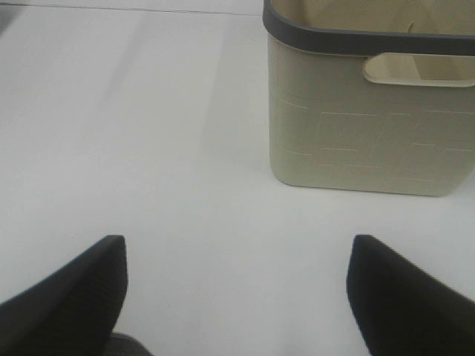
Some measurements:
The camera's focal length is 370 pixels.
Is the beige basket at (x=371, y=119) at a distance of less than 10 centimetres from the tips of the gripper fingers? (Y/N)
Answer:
N
